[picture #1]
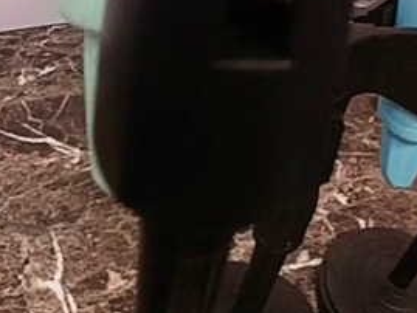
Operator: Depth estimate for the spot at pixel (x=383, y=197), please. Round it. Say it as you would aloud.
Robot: forty-four centimetres
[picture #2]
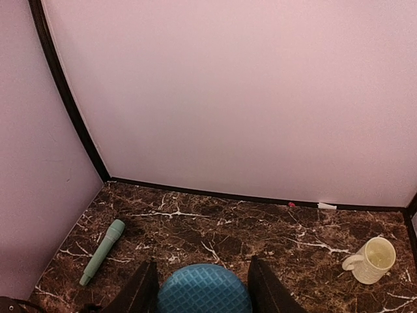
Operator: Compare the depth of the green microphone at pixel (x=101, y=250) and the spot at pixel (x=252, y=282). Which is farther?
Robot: the green microphone at pixel (x=101, y=250)
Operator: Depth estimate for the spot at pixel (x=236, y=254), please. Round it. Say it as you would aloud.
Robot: fifty-five centimetres
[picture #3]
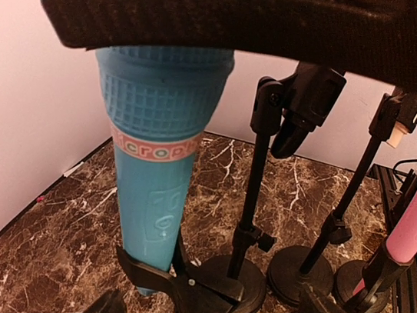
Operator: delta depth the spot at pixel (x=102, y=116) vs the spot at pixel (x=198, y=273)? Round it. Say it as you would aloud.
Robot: fifty-two centimetres
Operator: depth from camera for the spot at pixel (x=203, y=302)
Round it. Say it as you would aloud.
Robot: thirteen centimetres
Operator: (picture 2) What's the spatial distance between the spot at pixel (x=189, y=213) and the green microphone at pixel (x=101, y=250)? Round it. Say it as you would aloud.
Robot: twenty-nine centimetres
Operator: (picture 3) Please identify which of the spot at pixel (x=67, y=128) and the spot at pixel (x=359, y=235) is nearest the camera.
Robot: the spot at pixel (x=359, y=235)
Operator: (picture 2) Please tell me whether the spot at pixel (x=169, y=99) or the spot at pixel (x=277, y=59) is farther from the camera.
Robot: the spot at pixel (x=169, y=99)
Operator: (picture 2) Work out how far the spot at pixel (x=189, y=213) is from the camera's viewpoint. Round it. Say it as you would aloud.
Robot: sixty-eight centimetres
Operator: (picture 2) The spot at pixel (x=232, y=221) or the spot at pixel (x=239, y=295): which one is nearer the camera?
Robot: the spot at pixel (x=239, y=295)
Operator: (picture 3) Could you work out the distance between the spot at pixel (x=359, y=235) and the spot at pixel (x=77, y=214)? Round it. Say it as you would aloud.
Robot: fifty-six centimetres
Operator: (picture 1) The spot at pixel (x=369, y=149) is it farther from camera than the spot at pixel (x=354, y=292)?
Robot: yep
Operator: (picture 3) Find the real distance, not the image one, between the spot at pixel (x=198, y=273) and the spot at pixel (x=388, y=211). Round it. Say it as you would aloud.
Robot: fifty-four centimetres
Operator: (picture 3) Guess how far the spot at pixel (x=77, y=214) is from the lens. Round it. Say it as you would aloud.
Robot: forty-six centimetres
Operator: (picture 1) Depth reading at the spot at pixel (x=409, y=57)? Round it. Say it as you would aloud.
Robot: seventeen centimetres
